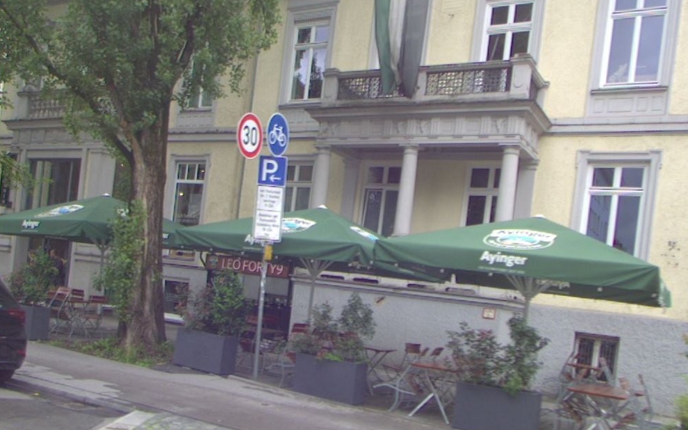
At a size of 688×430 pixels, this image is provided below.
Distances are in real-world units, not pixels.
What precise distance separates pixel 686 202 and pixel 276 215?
8.79m

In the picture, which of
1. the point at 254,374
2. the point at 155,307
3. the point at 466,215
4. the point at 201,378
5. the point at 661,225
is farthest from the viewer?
the point at 466,215

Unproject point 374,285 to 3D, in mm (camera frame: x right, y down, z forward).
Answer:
(669, 1509, 15212)

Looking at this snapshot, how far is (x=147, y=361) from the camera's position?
11097 mm

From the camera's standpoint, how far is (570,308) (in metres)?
14.8

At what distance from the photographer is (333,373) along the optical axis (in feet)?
31.2

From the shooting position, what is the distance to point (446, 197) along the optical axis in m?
16.6

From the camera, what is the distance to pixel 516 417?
820 centimetres

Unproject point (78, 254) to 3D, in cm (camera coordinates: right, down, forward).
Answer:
(-784, 111, 1996)

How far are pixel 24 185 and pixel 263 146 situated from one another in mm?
15247

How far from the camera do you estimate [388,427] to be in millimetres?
7943

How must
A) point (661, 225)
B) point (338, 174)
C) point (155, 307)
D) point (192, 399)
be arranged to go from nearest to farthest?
point (192, 399) < point (155, 307) < point (661, 225) < point (338, 174)

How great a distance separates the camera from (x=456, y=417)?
8604 millimetres

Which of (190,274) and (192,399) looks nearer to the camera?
(192,399)

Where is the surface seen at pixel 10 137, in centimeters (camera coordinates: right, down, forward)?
(-1222, -273, 2512)

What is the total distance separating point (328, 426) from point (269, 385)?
2.74 meters

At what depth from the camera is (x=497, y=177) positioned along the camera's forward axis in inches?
646

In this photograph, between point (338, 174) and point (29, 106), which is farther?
point (29, 106)

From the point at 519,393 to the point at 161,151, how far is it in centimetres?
758

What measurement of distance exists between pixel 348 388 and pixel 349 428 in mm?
1763

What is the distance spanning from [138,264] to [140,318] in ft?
3.11

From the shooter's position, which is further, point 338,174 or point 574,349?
point 338,174

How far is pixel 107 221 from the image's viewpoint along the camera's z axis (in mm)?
12795
